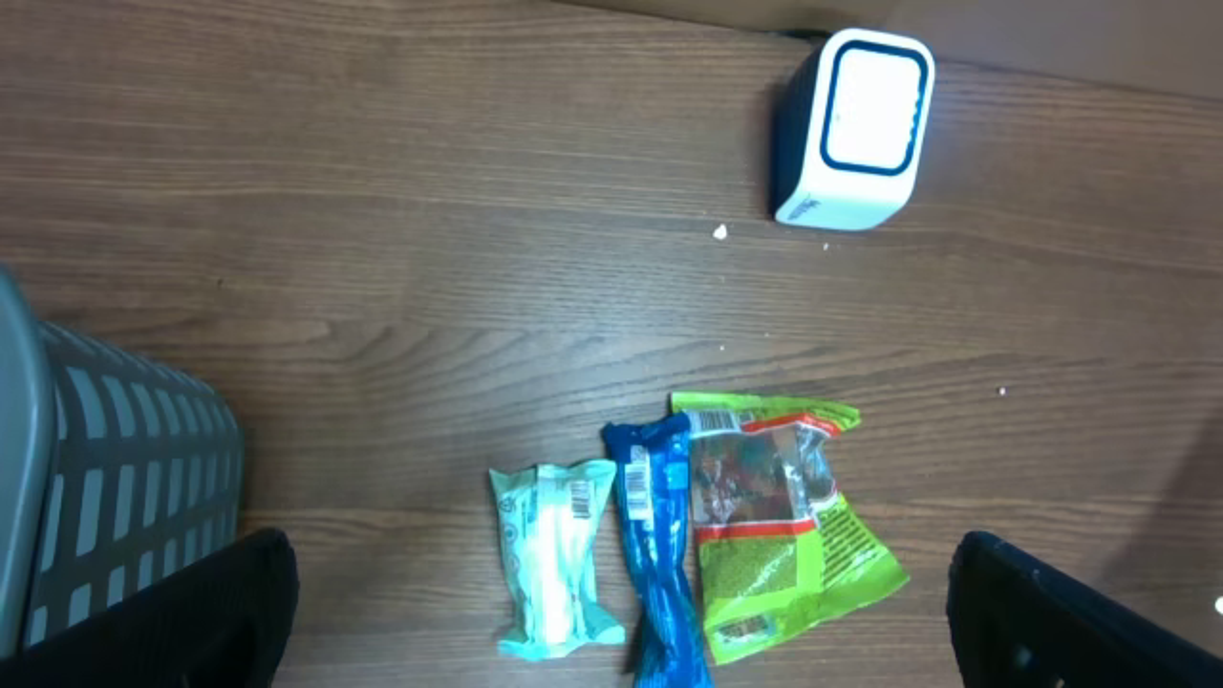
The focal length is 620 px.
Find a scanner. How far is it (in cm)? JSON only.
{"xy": [862, 125], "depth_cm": 42.8}
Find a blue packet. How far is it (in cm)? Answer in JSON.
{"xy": [656, 555], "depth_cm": 41.0}
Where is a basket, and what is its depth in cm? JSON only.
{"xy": [115, 476], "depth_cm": 21.3}
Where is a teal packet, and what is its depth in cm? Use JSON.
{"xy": [555, 572], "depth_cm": 39.0}
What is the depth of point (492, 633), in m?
0.42
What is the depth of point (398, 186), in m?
0.43
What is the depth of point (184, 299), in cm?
39.9
